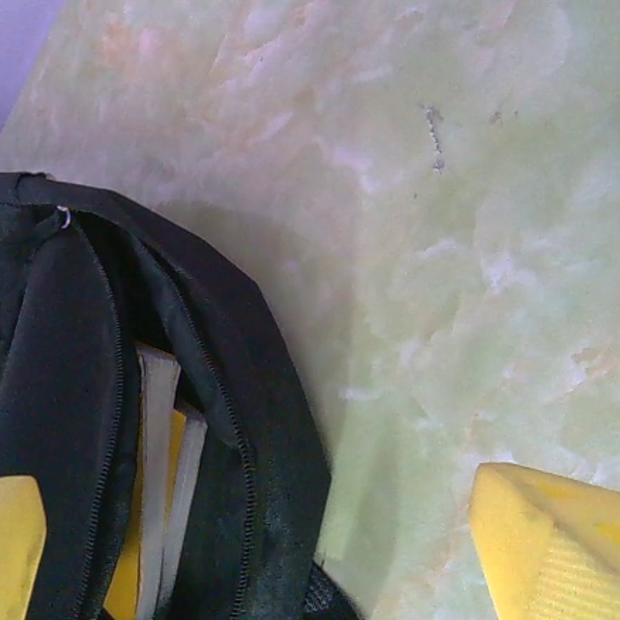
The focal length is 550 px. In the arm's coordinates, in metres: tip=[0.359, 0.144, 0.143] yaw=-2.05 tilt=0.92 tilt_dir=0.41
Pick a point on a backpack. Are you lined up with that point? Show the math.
Backpack: pixel (62, 329)
Where the gripper would land if it went straight down: (533, 408)
Error right in the picture ≈ -0.164 m
Error up in the picture ≈ 0.031 m
Picture right, in the arm's axes = (cos(yaw), sin(yaw)) = (cos(-2.05), sin(-2.05)) = (-0.461, -0.887)
Picture up, in the arm's axes = (-sin(yaw), cos(yaw)) = (0.887, -0.461)
Move = error right × picture right + error up × picture up = -0.164 × (-0.461, -0.887) + 0.031 × (0.887, -0.461) = (0.103, 0.131) m
New position = tip + move = (0.359, 0.144) + (0.103, 0.131) = (0.462, 0.275) m
Length of the move = √(0.103² + 0.131²) = 0.167 m
Lined up (within 0.02 m)? 0.167 ≥ 0.02, so no
